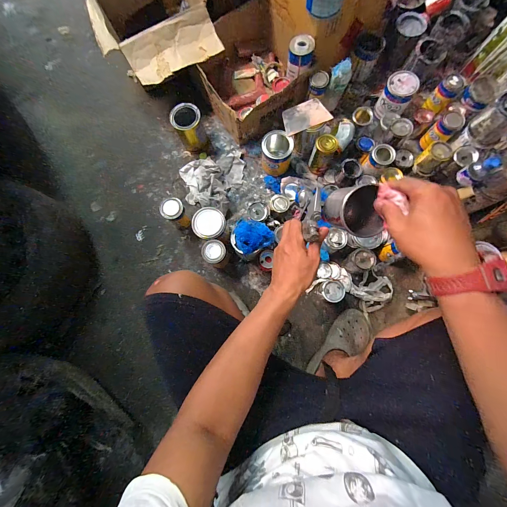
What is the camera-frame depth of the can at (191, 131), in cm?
88.8
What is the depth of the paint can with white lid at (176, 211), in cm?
83.7
